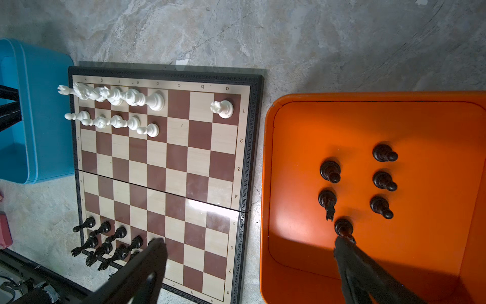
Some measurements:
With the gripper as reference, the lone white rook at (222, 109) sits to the left.
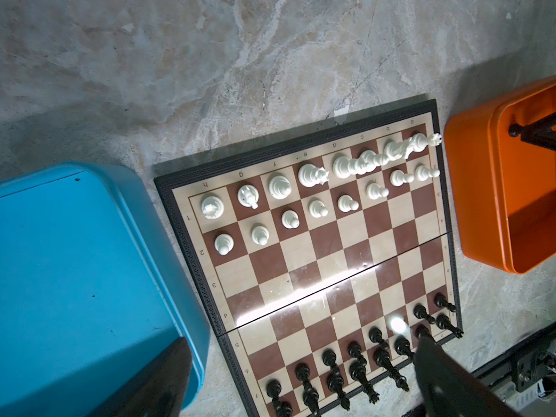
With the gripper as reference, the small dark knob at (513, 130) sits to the right.
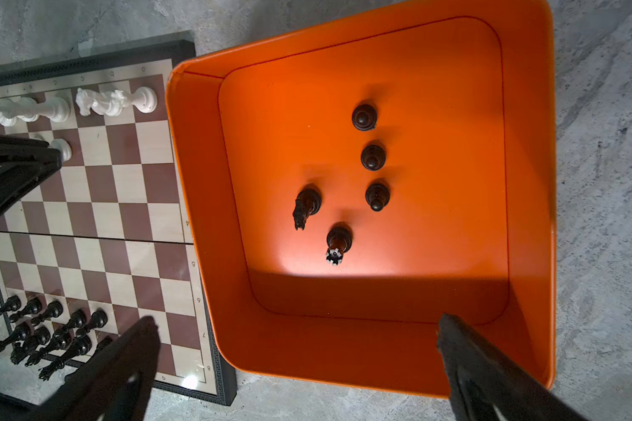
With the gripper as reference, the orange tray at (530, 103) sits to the right.
